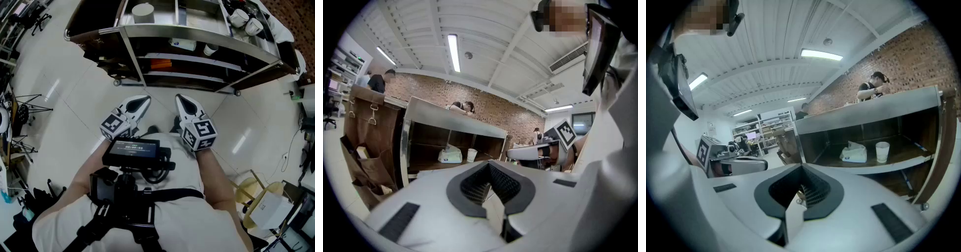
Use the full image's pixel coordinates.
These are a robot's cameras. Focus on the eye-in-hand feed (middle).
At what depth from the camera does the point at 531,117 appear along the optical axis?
9.917ft

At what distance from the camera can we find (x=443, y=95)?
2120mm

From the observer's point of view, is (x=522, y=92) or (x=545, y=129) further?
(x=545, y=129)

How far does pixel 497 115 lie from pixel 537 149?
249.4cm

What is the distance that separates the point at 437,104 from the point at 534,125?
13.286 ft

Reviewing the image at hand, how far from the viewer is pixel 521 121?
2877 millimetres

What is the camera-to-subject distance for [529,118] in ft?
9.806

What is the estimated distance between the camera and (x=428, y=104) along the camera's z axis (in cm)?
22.0

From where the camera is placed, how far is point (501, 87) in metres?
2.465

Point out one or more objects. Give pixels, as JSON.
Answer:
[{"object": "brown bag", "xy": [370, 148]}]

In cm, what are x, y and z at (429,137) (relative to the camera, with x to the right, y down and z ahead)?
(-48.0, 11.1, 56.2)

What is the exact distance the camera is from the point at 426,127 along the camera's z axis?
54.0 centimetres

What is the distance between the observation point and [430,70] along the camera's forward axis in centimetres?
192.3

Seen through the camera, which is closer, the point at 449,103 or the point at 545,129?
the point at 449,103

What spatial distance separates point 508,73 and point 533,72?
0.670 metres

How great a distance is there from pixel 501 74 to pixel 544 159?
2.336m

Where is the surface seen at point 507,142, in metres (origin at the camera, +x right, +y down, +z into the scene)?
(0.249, 0.192, 0.758)
